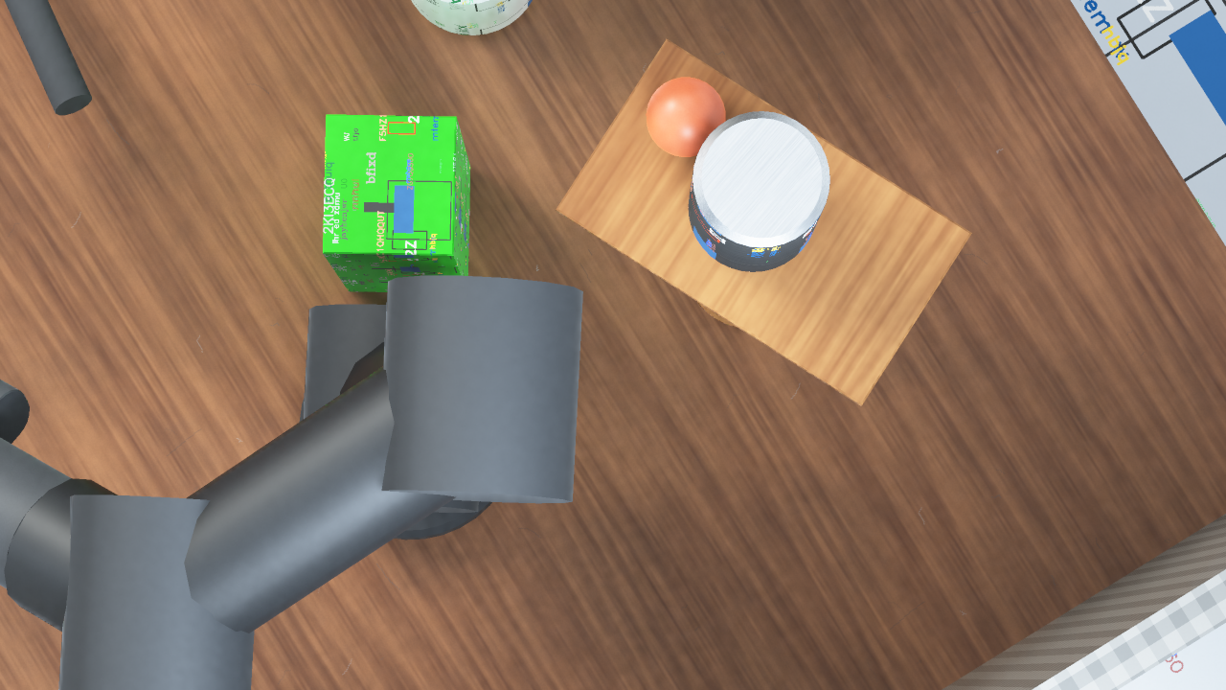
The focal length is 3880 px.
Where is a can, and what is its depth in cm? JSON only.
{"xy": [758, 191], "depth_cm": 186.2}
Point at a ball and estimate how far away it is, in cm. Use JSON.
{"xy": [684, 115], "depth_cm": 194.8}
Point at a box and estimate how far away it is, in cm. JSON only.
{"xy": [395, 198], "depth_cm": 199.4}
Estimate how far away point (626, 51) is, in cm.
220.1
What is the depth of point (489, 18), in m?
2.152
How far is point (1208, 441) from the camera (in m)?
2.183
